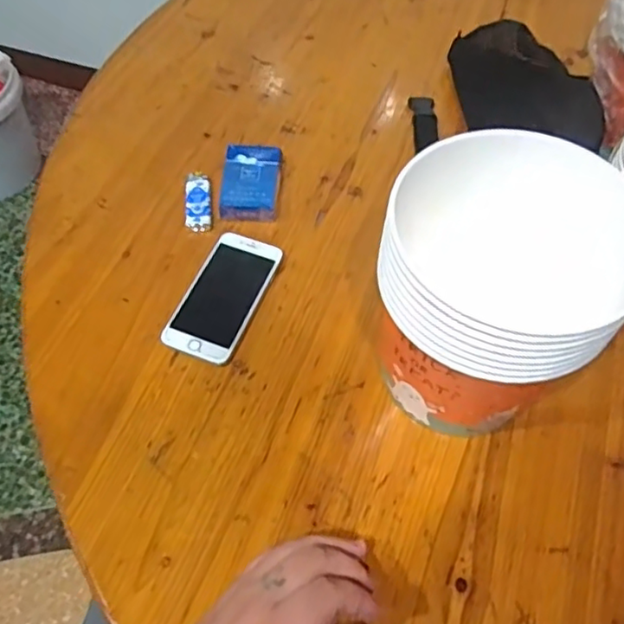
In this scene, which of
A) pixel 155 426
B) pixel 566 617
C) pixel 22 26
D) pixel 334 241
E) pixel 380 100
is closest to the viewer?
pixel 566 617

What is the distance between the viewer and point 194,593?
0.436 meters

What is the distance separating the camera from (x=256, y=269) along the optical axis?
0.578m

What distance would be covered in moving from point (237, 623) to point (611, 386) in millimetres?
366

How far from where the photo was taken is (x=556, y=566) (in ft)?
1.505

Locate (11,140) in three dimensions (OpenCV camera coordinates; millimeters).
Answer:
(-765, -437, 1546)

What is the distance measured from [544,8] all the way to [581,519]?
687 mm

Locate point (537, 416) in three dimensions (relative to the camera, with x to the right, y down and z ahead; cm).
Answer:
(18.7, 8.7, 52.3)

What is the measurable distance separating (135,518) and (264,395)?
0.449 ft

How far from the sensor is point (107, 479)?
47.4 centimetres

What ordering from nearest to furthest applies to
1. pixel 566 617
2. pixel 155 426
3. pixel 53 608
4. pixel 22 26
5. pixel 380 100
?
pixel 566 617, pixel 155 426, pixel 380 100, pixel 53 608, pixel 22 26

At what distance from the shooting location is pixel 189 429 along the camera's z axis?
50.1 centimetres

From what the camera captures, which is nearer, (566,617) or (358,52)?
(566,617)

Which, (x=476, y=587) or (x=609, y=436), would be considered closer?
(x=476, y=587)

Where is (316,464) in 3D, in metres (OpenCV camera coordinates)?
(0.003, 0.120, 0.491)

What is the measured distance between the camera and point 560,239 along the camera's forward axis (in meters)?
0.390

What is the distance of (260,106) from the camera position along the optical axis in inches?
28.06

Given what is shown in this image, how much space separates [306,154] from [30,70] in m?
1.383

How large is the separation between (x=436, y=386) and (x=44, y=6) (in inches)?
63.58

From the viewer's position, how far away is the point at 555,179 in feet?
1.322

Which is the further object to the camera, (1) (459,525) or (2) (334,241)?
(2) (334,241)

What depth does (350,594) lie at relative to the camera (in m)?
0.376

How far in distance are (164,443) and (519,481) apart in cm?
28.0
